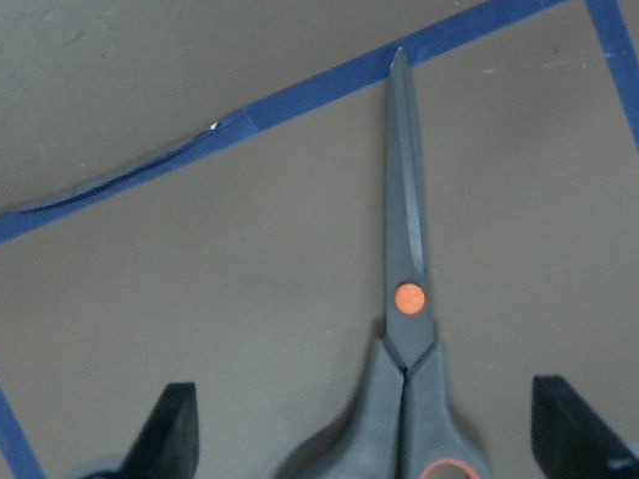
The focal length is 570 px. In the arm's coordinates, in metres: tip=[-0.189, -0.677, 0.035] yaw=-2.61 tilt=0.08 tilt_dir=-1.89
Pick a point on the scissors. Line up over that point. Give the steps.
Scissors: pixel (405, 295)
Spot straight below the gripper: (348, 350)
Gap right in the picture ≈ 0.018 m
Gap up in the picture ≈ 0.021 m
Picture right, in the arm's axes = (cos(yaw), sin(yaw)) = (cos(-2.61), sin(-2.61)) = (-0.862, -0.507)
Picture up, in the arm's axes = (-sin(yaw), cos(yaw)) = (0.507, -0.862)
Move = gap right × picture right + gap up × picture up = 0.018 × (-0.862, -0.507) + 0.021 × (0.507, -0.862) = (-0.005, -0.027) m
Target = tip + move = (-0.189, -0.677) + (-0.005, -0.027) = (-0.194, -0.704) m
Length of the move = √((-0.005)² + (-0.027)²) = 0.027 m
Lined up already (within 0.02 m)? 0.027 ≥ 0.02, so no
